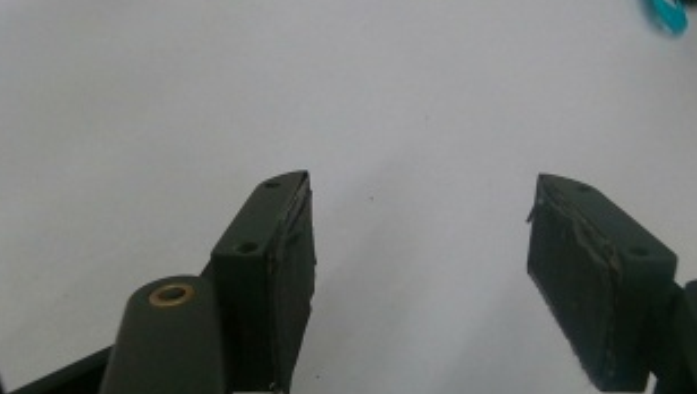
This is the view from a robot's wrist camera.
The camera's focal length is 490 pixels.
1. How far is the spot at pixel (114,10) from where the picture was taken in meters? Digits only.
0.175
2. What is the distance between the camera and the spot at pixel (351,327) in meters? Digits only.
0.141
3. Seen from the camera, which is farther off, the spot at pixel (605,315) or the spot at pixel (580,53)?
spot at pixel (580,53)
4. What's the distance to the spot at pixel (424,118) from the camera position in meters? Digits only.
0.173
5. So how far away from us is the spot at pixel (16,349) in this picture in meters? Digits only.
0.130
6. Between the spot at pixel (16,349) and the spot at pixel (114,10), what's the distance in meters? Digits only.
0.111
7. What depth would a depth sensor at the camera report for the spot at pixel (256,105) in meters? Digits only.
0.167
